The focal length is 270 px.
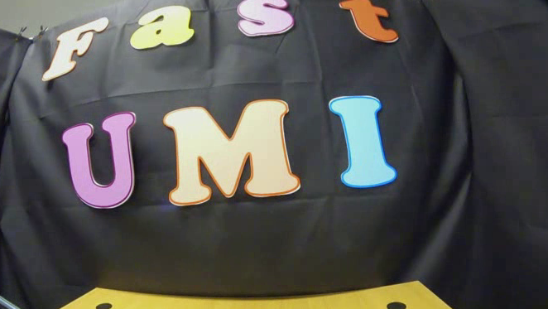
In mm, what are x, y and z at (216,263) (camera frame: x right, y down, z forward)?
(-159, 346, 671)

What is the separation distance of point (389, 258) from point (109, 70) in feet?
3.889

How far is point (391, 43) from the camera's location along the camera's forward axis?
0.874 m

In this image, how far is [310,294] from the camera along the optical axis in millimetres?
668

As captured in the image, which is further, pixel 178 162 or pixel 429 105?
pixel 429 105

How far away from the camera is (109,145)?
2.333 ft

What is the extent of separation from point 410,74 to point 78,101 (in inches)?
46.58

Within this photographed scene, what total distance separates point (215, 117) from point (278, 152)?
221mm

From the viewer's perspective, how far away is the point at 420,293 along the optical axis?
1.958 feet

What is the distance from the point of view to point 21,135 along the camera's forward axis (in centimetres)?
69.7

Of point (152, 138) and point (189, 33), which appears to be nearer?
point (152, 138)

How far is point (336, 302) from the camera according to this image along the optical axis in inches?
24.09

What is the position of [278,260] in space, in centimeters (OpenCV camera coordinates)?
(1.8, 33.0, 67.8)

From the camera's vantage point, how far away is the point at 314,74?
830mm

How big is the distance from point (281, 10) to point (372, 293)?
117.1 cm

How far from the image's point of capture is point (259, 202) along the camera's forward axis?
2.303ft

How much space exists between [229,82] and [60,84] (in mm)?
678

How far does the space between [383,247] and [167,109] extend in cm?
80.8

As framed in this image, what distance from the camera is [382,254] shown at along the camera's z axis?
2.289 ft

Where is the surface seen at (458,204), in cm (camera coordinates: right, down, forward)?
(65.1, 15.0, 74.8)
